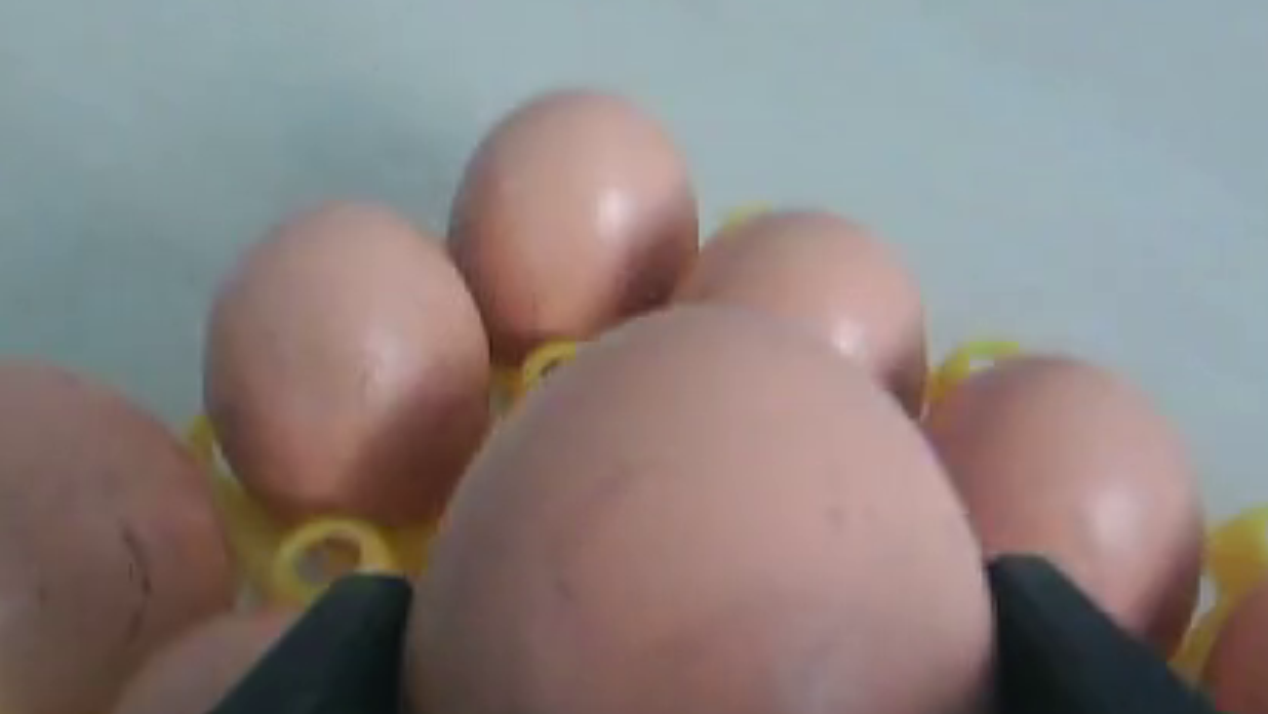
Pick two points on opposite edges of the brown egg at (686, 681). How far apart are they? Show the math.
Real size ≈ 3.9 cm
Opposite edges: (404, 681), (989, 681)
Size in pixels = 989 - 404 = 585 px
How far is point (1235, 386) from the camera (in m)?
0.294
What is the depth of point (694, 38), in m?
0.375
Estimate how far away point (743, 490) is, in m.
0.096
